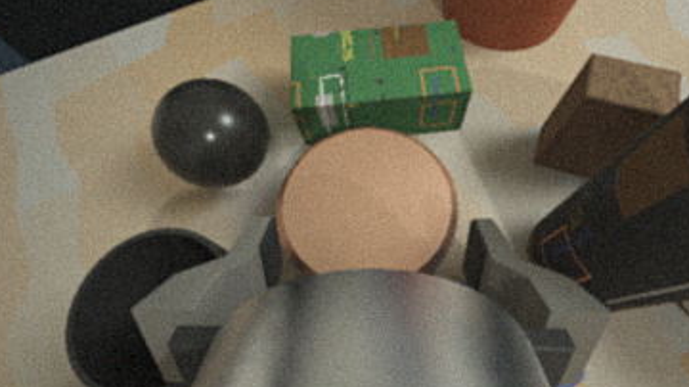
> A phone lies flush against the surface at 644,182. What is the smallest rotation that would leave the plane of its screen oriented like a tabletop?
~90 deg
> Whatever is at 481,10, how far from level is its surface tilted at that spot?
~86 deg
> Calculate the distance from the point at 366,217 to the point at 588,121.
~110mm
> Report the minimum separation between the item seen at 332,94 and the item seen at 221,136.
~14mm
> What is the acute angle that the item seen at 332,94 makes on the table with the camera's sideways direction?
~4 deg
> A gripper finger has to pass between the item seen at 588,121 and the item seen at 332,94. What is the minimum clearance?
~45mm
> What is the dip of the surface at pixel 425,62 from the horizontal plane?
~0 deg
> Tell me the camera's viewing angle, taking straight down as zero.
~25 deg
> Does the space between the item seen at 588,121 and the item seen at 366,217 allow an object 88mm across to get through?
No
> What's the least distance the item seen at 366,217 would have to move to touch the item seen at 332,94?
~12mm
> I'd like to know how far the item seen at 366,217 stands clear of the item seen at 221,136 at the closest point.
~20mm
